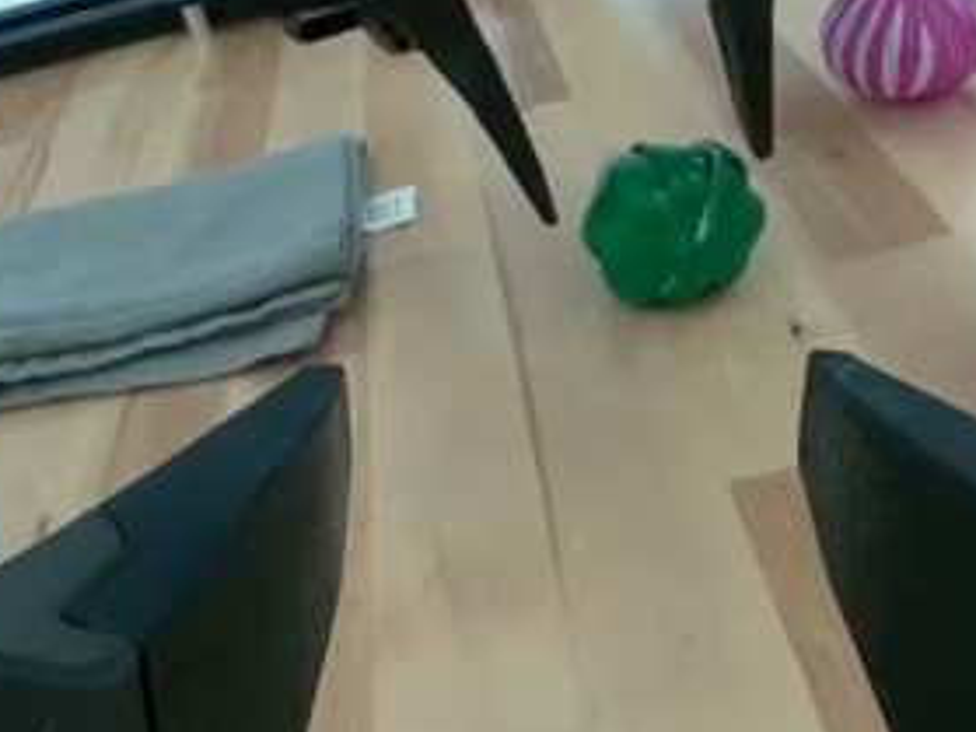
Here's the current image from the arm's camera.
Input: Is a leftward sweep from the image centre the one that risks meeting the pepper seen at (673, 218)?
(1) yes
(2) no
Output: 2
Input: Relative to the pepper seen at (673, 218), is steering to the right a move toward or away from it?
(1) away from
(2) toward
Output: 2
